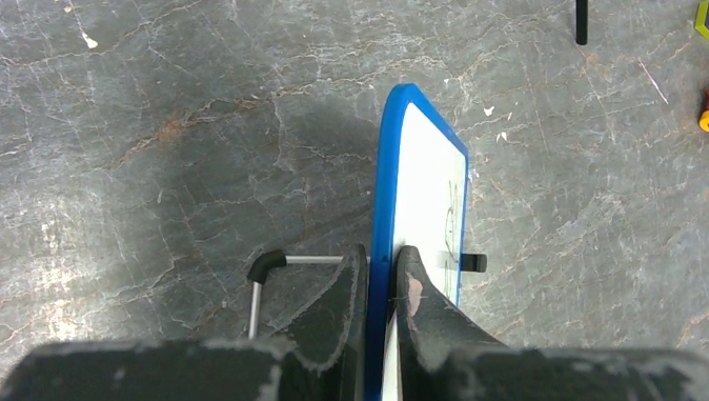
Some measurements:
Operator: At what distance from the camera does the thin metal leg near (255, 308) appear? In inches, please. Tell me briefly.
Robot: About 10.9 inches from the camera.
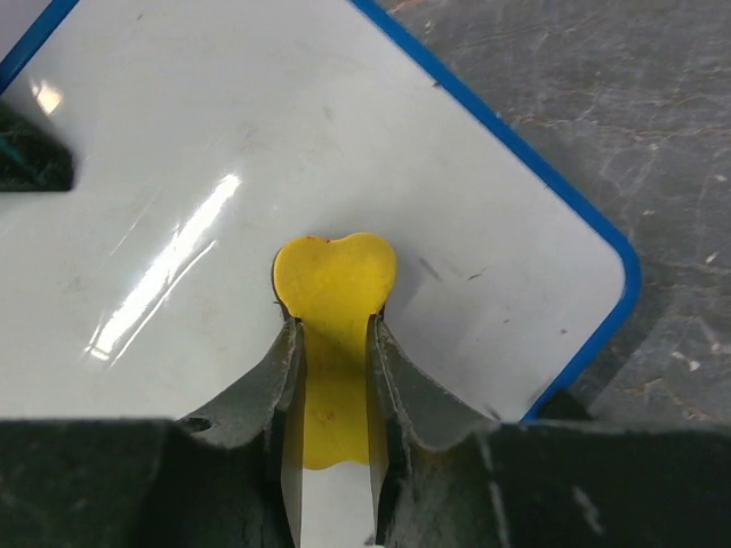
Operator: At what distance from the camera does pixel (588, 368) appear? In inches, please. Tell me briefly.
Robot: About 7.8 inches from the camera.
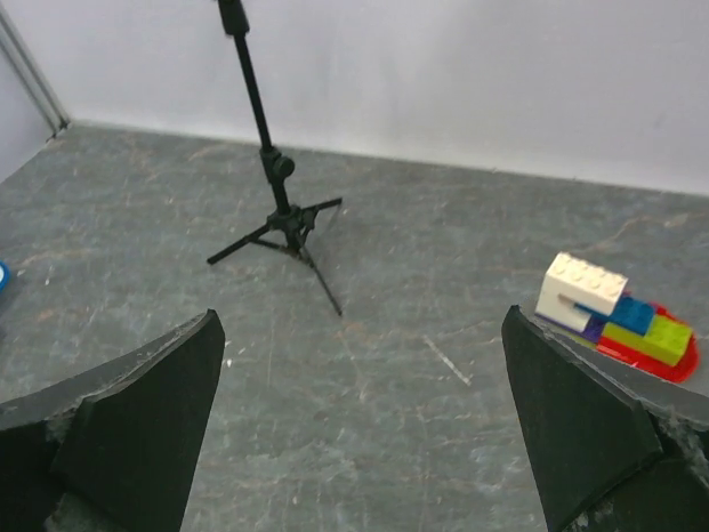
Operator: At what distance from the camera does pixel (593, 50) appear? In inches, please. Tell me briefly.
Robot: About 21.6 inches from the camera.
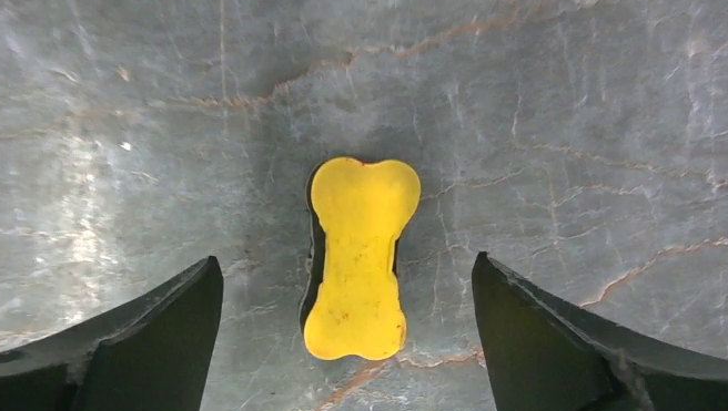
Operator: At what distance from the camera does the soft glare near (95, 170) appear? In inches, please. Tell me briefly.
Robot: About 6.4 inches from the camera.
